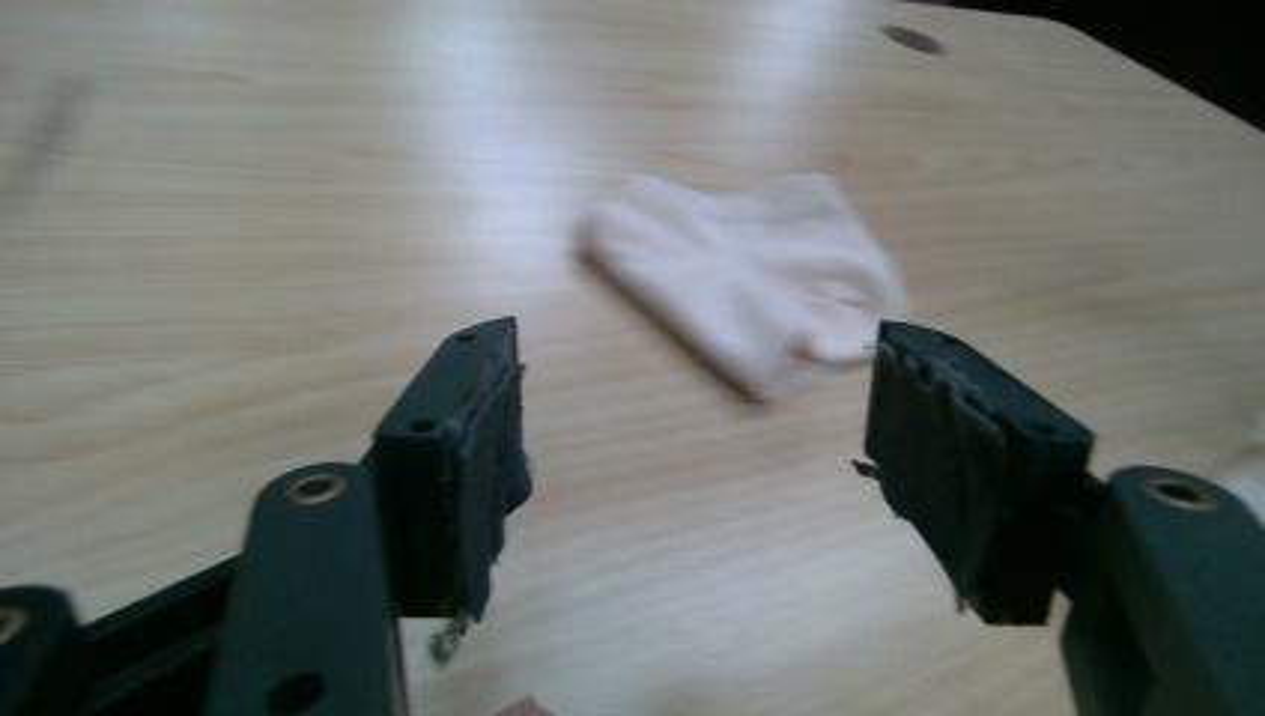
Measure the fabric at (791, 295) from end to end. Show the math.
Actual size: about 8.8 cm
Endpoints: (669, 182), (862, 360)
Size in pixels = sqrt((862 - 669)^2 + (360 - 182)^2) = 263 px
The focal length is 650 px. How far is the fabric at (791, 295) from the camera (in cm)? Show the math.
Depth = focal length * actual size / size in pixels = 650 * 8.8 / 263 = 21.7 cm
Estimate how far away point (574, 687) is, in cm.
12.2
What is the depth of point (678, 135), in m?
0.284
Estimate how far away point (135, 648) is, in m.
0.062
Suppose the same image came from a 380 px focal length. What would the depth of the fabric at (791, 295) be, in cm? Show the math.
Depth = focal length * actual size / size in pixels = 380 * 8.8 / 263 = 12.7 cm
